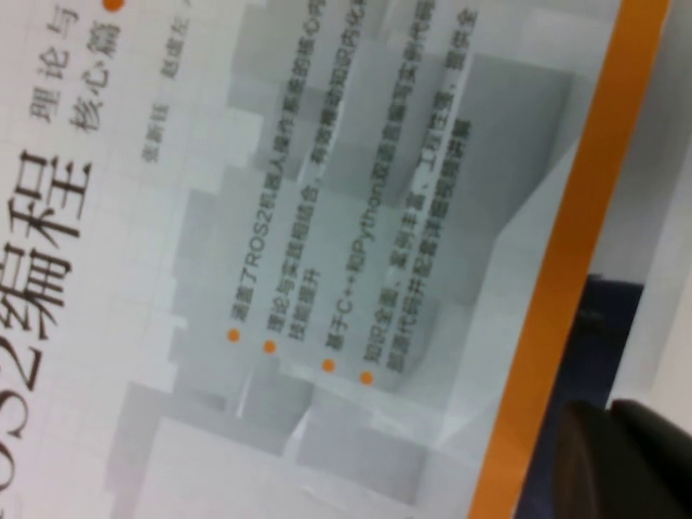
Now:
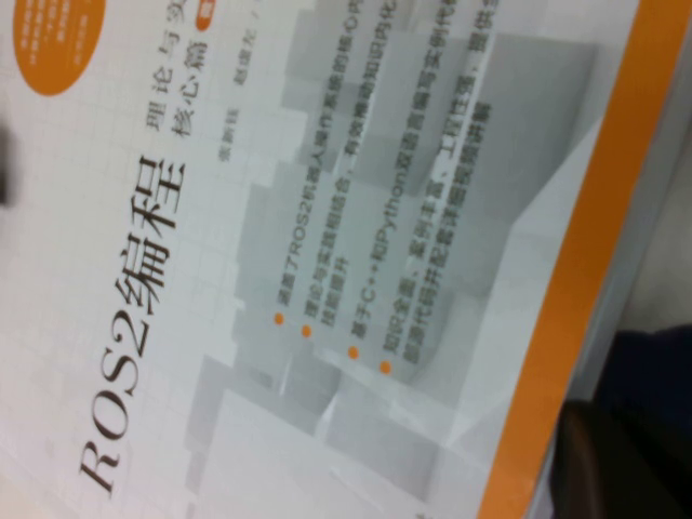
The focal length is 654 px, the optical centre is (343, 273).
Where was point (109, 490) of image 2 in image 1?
out of view
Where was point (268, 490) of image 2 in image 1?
out of view
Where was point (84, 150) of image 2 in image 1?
out of view
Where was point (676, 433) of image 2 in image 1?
on the gripper
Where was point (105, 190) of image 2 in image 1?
out of view
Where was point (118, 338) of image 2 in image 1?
out of view
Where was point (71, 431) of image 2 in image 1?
out of view
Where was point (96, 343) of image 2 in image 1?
out of view
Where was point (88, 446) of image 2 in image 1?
out of view
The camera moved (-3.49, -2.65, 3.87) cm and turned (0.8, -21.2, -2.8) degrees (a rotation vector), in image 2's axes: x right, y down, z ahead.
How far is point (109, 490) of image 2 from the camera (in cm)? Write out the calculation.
Match in image 1: out of view, so can't triangulate
Depth ≈ 19.5 cm
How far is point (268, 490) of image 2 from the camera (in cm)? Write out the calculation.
Match in image 1: out of view, so can't triangulate
Depth ≈ 16.3 cm
